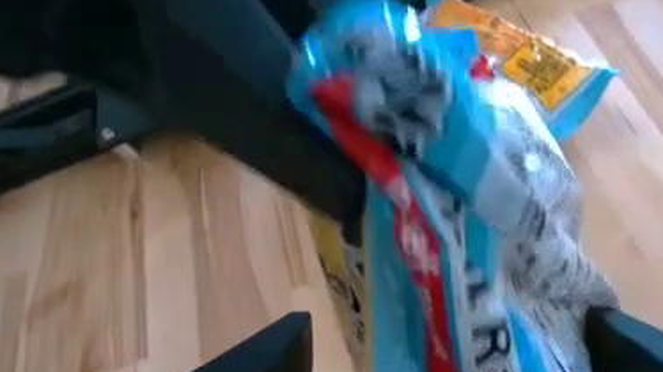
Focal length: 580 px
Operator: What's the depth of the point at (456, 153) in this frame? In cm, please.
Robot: about 7.8 cm
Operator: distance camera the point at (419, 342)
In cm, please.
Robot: about 8.0 cm
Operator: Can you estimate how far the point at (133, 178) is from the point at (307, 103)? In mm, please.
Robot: about 375 mm
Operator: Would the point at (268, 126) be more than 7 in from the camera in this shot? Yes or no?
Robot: no
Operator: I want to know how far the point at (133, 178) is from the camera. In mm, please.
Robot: about 425 mm
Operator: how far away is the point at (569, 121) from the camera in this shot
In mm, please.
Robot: about 295 mm
